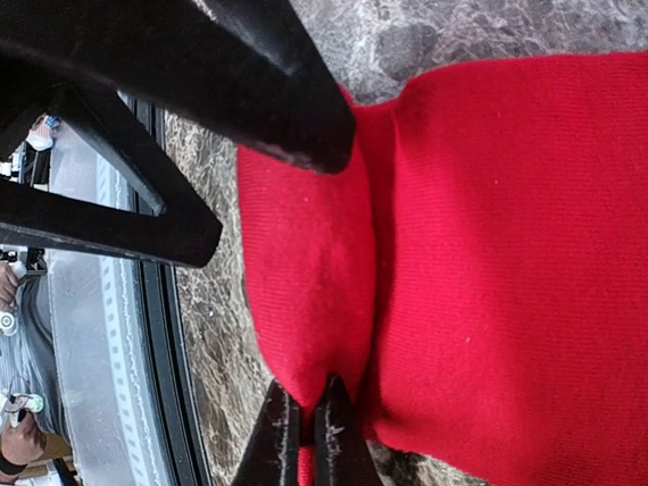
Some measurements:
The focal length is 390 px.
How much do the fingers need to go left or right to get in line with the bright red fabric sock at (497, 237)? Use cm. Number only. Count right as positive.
3.1
